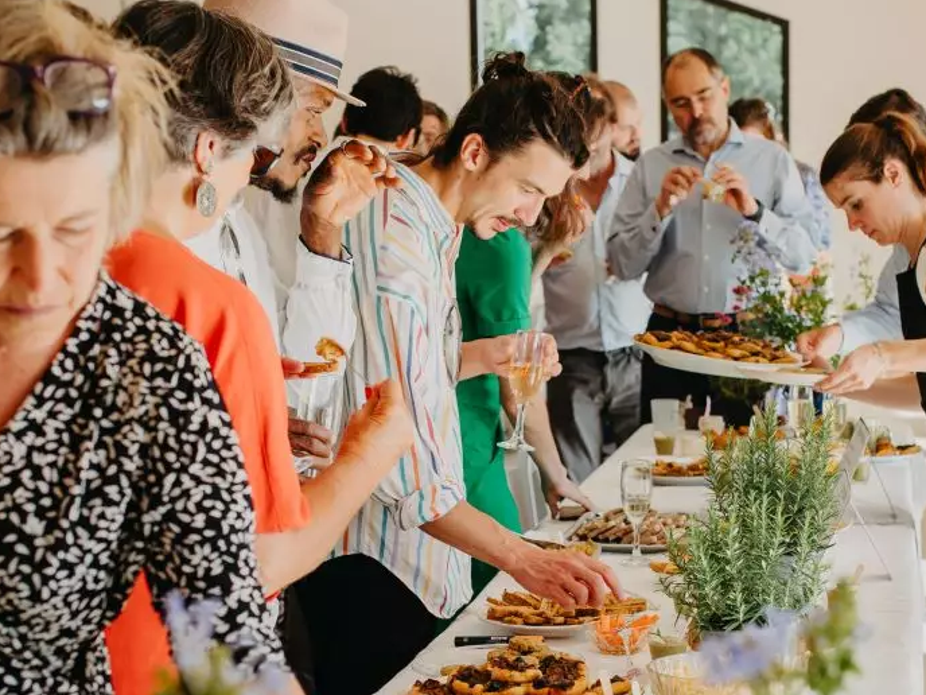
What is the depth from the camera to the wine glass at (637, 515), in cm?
394.6
